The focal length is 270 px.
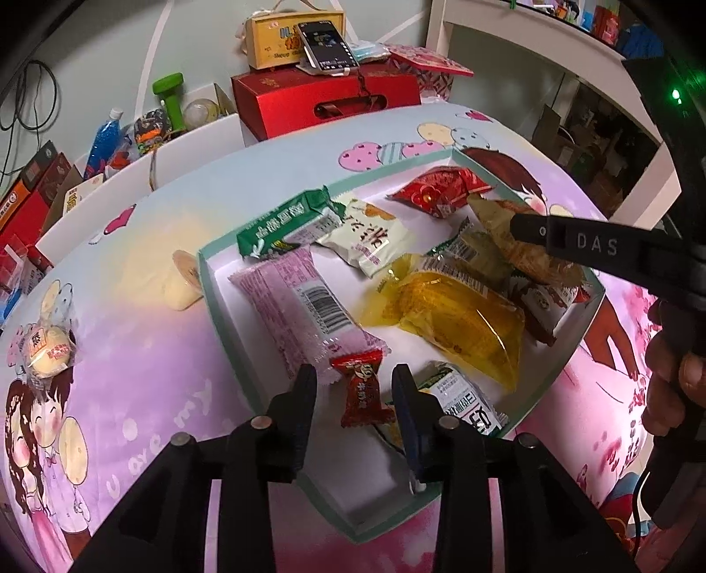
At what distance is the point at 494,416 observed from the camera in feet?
0.460

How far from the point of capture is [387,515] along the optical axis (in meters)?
0.126

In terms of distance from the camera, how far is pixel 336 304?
165 mm

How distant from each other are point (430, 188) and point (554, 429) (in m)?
0.237

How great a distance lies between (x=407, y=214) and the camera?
0.806ft

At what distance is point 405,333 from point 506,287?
9.0 cm

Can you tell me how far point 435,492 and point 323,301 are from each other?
0.133 metres

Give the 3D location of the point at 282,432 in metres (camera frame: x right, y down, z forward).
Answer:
(-0.020, 0.038, 0.071)

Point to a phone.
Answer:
(327, 46)

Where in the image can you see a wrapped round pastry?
(46,348)

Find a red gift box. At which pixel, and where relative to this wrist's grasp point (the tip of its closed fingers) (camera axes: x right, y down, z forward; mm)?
(327, 102), offset (-42, -386, 246)

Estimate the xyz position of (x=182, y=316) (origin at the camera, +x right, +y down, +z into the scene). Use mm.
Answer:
(-141, 11, 194)

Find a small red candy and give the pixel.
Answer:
(362, 390)

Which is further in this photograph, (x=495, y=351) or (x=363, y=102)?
(x=363, y=102)

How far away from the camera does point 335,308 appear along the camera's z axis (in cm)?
16.1

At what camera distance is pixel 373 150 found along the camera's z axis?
303mm

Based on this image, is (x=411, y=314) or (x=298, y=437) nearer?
(x=298, y=437)

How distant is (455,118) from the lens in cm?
35.3

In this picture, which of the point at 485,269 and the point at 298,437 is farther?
the point at 485,269

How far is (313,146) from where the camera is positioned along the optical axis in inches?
12.20

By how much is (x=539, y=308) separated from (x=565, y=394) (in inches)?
3.10
